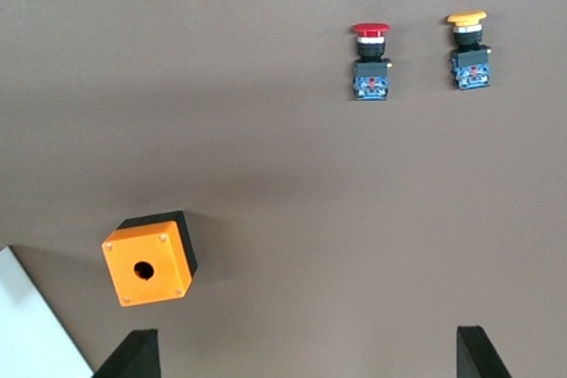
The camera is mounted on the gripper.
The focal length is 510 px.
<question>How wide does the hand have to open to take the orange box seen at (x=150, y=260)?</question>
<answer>I'd say 9.0 cm.</answer>
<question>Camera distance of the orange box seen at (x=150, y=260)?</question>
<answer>53.4 cm or so.</answer>
